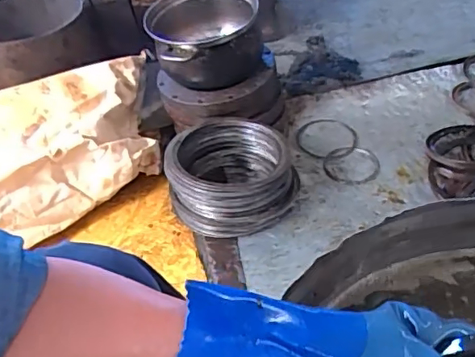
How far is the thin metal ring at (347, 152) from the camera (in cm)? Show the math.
Endpoints: (322, 165), (380, 165)
Physical size ≈ 12.8 cm
Size in pixels = 380 - 322 = 58 px
Focal length ≈ 530 px
Distance from the camera = focal length × physical size / size in pixels = 530 × 12.8 / 58 = 117.0 cm
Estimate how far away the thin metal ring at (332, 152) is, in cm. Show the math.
Endpoints: (295, 139), (358, 139)
Physical size ≈ 14.7 cm
Size in pixels = 358 - 295 = 63 px
Distance from the camera = focal length × physical size / size in pixels = 530 × 14.7 / 63 = 123.7 cm
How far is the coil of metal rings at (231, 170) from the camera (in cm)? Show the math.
Endpoints: (166, 178), (299, 178)
Physical size ≈ 25.5 cm
Size in pixels = 299 - 166 = 133 px
Distance from the camera = focal length × physical size / size in pixels = 530 × 25.5 / 133 = 101.6 cm
